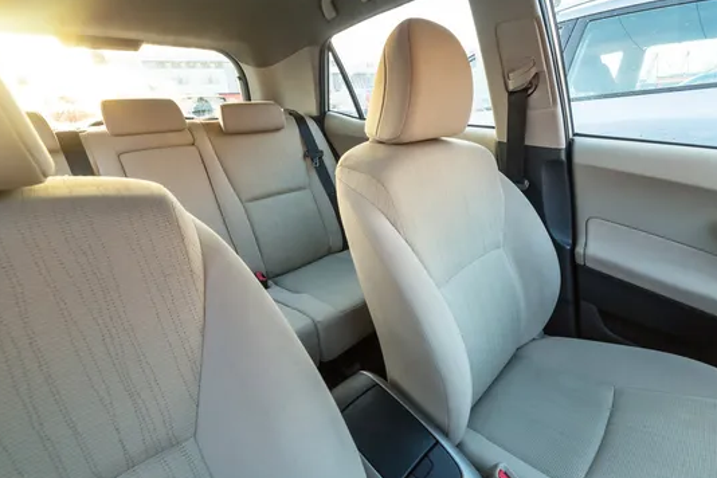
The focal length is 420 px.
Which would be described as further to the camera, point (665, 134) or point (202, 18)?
point (202, 18)

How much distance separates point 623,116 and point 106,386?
1572 millimetres

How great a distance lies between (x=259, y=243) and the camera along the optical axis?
1.96m

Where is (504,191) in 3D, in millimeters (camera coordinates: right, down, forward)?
(429, -140, 1236)

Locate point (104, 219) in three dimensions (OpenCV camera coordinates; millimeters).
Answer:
(-296, -23, 502)

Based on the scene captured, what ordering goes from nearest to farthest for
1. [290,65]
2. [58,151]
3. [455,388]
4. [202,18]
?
[455,388]
[58,151]
[202,18]
[290,65]

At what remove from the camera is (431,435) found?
0.85 meters

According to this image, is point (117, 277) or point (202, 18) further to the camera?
point (202, 18)

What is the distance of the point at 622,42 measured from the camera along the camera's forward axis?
1.38m

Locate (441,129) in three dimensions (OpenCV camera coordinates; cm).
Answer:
(21, -28, 109)

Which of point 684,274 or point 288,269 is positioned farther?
point 288,269

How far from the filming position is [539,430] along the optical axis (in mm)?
903

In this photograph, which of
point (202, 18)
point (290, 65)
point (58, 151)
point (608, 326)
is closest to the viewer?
point (608, 326)

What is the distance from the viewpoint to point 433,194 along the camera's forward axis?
103cm

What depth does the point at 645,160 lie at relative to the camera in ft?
4.05

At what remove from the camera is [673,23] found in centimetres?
127

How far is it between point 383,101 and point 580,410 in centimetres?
85

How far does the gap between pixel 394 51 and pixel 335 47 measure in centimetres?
155

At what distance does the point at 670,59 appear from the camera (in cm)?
129

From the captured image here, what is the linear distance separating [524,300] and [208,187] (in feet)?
4.64

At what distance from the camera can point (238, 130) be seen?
2035 mm

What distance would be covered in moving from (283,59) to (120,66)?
2.83ft

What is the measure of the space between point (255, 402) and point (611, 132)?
1.40 metres
